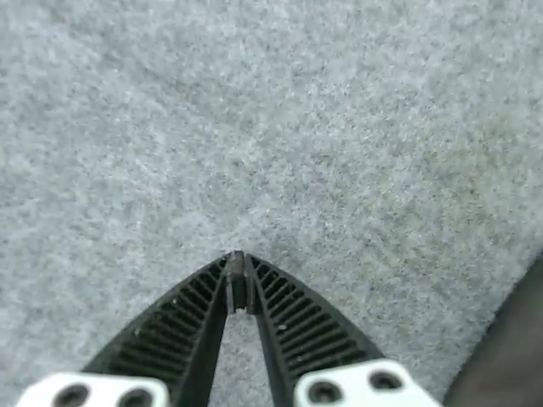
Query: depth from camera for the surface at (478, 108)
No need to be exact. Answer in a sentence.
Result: The distance from the camera to the surface at (478, 108) comes out to 15 cm.
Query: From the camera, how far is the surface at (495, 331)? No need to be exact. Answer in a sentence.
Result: The surface at (495, 331) appears at a camera distance of 16 cm.
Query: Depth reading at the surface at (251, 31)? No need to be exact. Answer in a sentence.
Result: From the viewpoint of this photo, the surface at (251, 31) is 14 cm away.
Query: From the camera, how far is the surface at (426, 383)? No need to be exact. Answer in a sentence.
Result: The distance from the camera to the surface at (426, 383) comes out to 16 cm.
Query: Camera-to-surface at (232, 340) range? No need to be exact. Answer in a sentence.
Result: The estimated depth of the surface at (232, 340) from the camera is 15 cm.
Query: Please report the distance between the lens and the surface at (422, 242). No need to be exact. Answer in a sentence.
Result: From the viewpoint of this photo, the surface at (422, 242) is 15 cm away.
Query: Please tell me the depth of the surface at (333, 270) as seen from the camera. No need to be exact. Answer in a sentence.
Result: The surface at (333, 270) sits 15 cm from the camera.
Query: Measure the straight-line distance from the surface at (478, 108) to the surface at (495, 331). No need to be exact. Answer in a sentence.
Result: In the real scene, the surface at (478, 108) and the surface at (495, 331) are separated by 9 cm, point to point.
